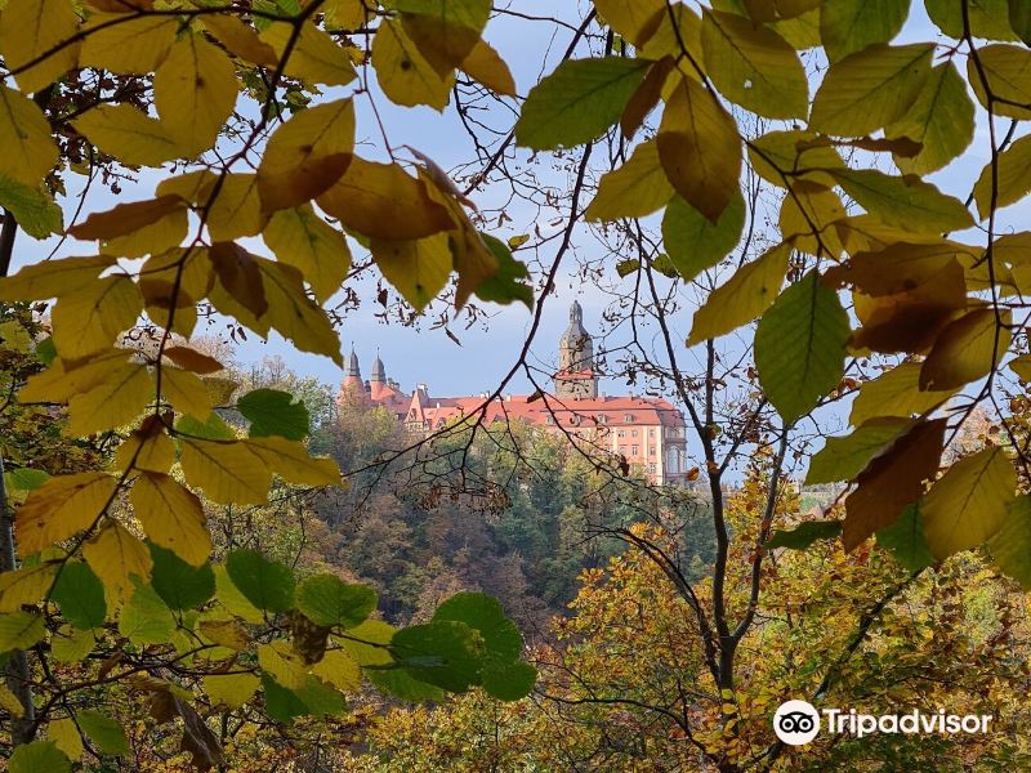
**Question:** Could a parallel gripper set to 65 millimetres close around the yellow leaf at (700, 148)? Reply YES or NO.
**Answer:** YES

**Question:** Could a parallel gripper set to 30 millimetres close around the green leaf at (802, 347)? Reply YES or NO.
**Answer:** NO

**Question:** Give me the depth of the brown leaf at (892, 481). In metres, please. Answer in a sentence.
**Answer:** The depth of the brown leaf at (892, 481) is 0.556 metres.

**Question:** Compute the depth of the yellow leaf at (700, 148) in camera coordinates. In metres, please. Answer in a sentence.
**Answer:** Relative to the camera, the yellow leaf at (700, 148) sits at a depth of 0.545 metres.

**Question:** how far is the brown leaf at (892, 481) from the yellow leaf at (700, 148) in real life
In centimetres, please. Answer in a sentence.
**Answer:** In the real scene, the yellow leaf at (700, 148) and the brown leaf at (892, 481) are separated by 18.4 centimetres, point to point.

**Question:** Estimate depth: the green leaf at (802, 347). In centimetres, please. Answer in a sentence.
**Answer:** From the viewpoint of this photo, the green leaf at (802, 347) is 56.7 centimetres away.

